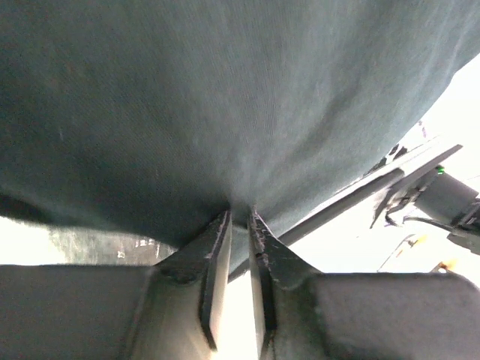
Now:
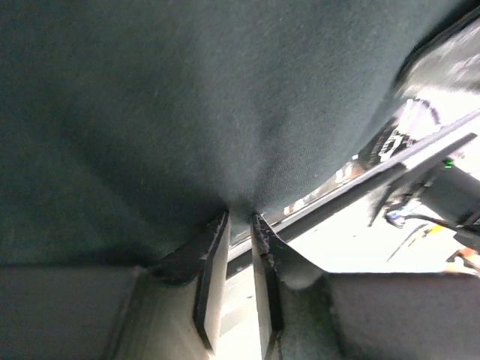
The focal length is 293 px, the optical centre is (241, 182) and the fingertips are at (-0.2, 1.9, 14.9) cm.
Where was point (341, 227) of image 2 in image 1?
[345, 227]
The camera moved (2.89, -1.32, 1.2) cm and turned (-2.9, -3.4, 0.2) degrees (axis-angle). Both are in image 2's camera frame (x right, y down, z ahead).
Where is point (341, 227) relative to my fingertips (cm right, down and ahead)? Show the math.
Match in image 1: (345, 227)
Lens distortion: small
Corrected for the turn = (345, 227) rotated by (2.9, 3.4, -0.2) degrees = (364, 212)
Parallax in x = 364 - 341 = 23 px
Pixels from centre = 364 - 241 = 123 px
Depth = (focal length × move right - pixels from centre × move ahead) / parallax = (293 × 2.89 - 123 × 1.2) / 23 = (846.77 - 147.6) / 23 = 699.17 / 23 = 30.4 cm
Right of the camera = (x - centre x) × depth / focal length = (341 - 241) × 30.4 / 293 = 10.4 cm
Down from the camera = (y - centre y) × depth / focal length = (227 - 182) × 30.4 / 293 = 4.7 cm
From the fingertips = (right, down, depth) - fingertips = (10.4, 4.7, 30.4) - (-0.2, 1.9, 14.9) = (10.6, 2.8, 15.5) cm
If I closed now, would that point be between the fingertips? no
